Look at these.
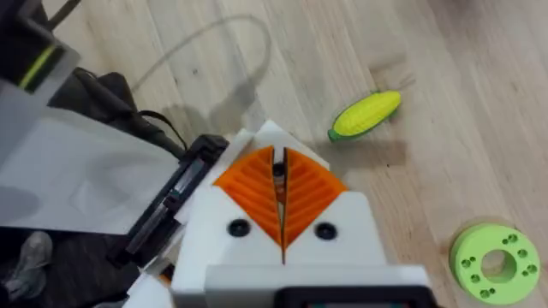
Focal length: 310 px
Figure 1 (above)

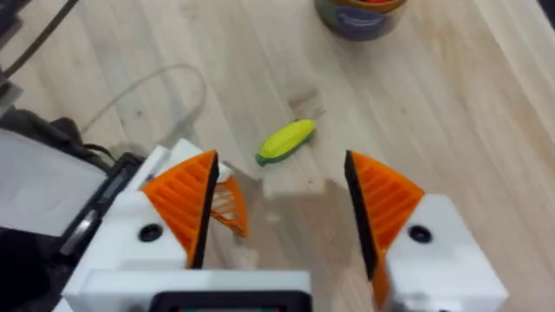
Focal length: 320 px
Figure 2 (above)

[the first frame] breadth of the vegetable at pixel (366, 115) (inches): 1.3
